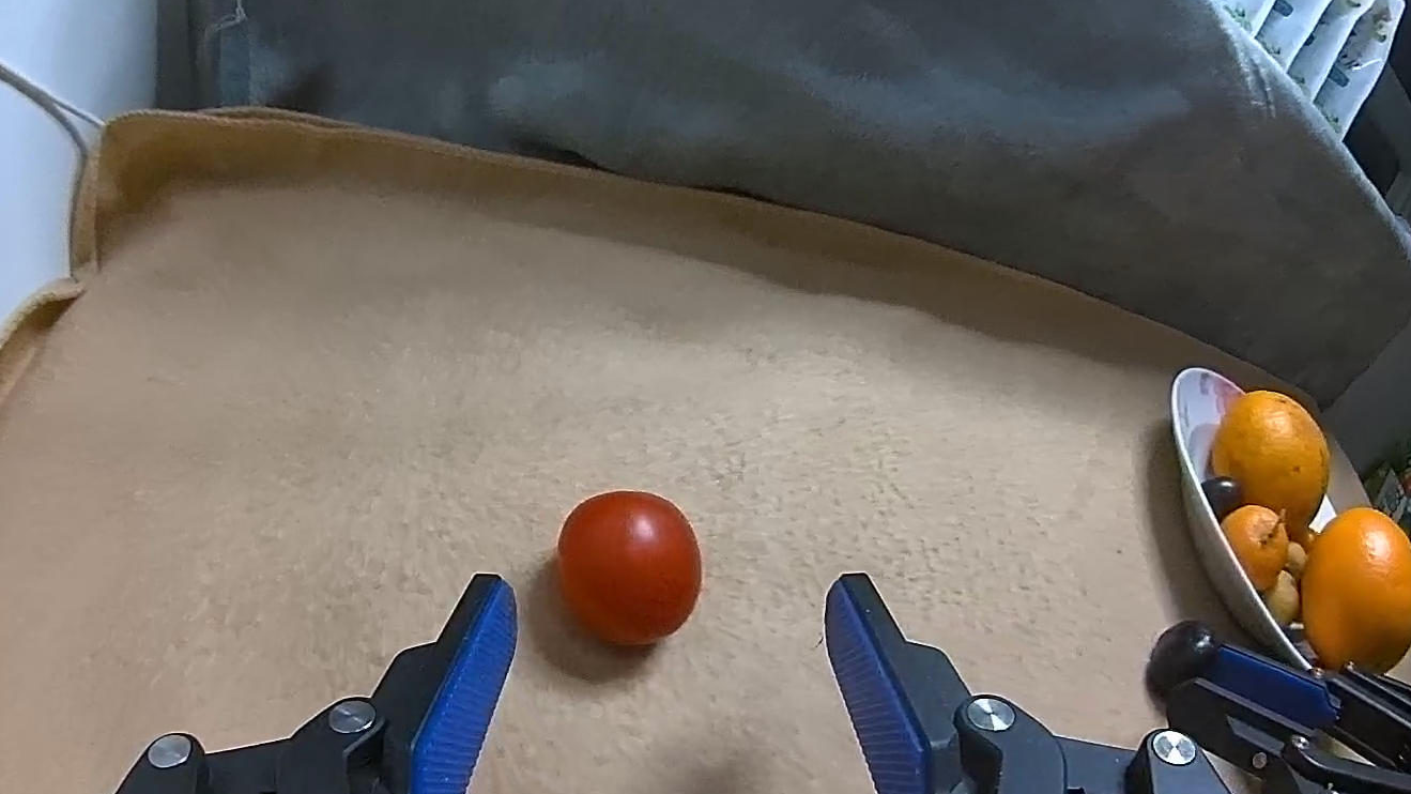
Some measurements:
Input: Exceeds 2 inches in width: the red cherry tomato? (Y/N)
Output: N
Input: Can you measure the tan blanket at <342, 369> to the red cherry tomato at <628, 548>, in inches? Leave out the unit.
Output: 3.8
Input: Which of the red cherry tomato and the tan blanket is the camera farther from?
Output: tan blanket
